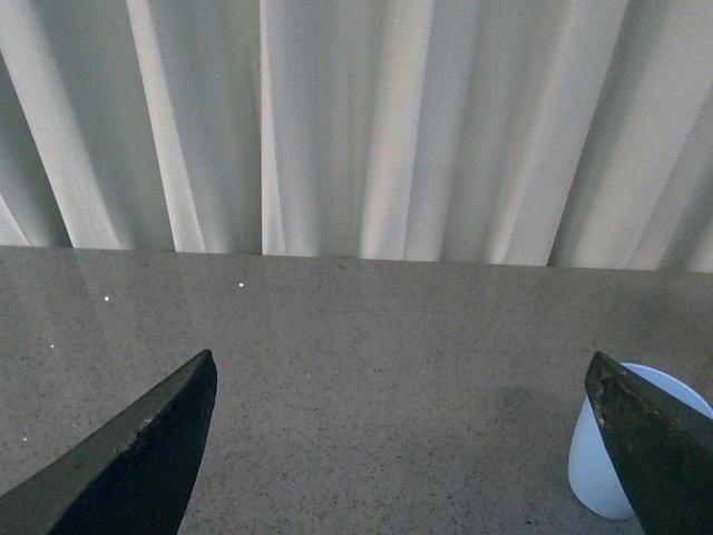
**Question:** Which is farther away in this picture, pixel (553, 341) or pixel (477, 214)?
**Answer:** Pixel (477, 214) lies farther out.

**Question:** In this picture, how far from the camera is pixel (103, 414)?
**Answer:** Looks like 0.408 metres.

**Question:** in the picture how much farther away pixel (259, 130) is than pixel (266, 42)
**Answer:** By about 0.109 metres.

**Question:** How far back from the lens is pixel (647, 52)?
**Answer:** The camera is 0.503 metres from pixel (647, 52).

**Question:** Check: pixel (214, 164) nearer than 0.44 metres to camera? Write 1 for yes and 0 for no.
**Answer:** 0

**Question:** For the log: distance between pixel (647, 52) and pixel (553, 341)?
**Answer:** The distance is about 0.348 metres.

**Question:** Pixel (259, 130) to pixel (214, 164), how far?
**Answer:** It comes to 0.075 metres.

